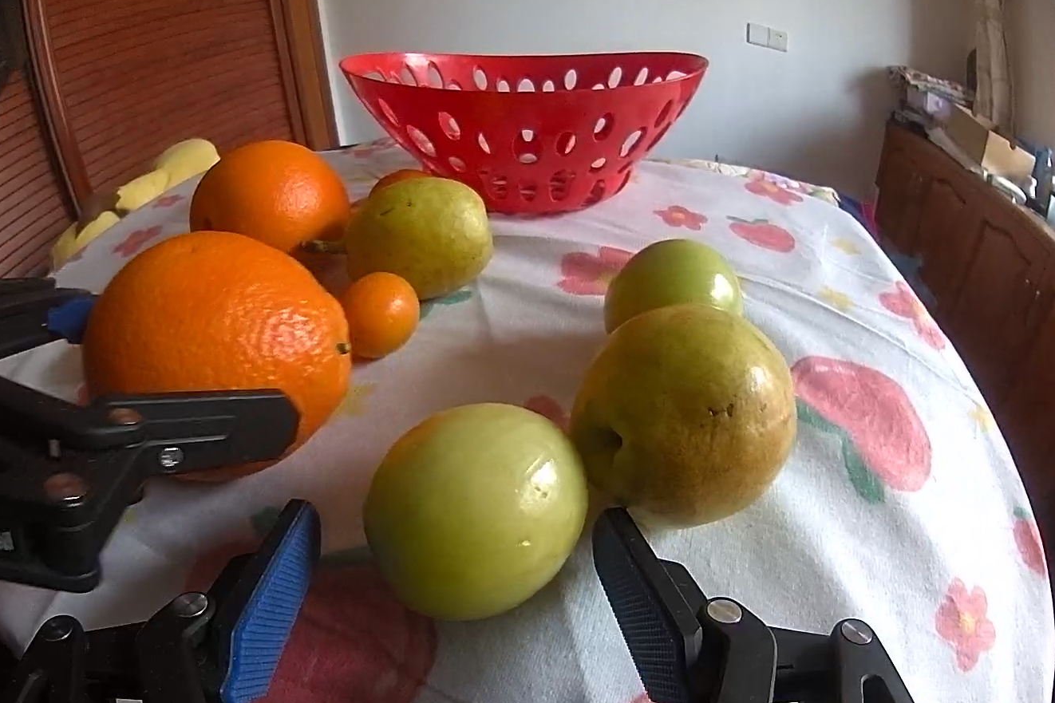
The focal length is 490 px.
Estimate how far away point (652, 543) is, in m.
0.12
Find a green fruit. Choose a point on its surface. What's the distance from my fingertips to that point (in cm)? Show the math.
Where the fingertips would meet: at (460, 514), depth ≈ 12.9 cm
Green fruit: at (476, 507), depth ≈ 8.7 cm
Ahead = object depth - fingertip depth = 8.7 - 12.9 = -4.2 cm
Right of the fingertips ≈ 0.3 cm
Down from the fingertips ≈ -1.3 cm
Distance = √(ahead² + right² + down²) = √((-4.2)² + 0.3² + (-1.3)²) = 4.4 cm
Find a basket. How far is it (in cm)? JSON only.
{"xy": [542, 133], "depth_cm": 22.3}
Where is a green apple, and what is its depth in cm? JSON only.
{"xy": [684, 414], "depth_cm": 9.3}
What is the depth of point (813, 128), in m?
1.39
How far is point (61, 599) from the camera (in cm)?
11.1
